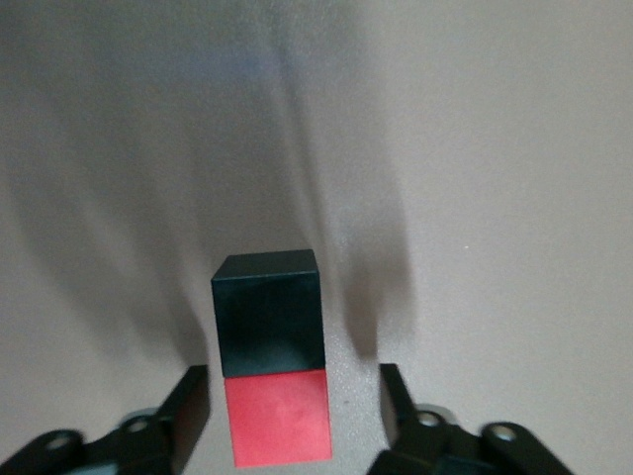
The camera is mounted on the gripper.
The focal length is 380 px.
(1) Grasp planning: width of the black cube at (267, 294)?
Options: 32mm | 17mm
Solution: 32mm
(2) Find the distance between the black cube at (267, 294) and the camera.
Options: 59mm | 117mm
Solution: 117mm
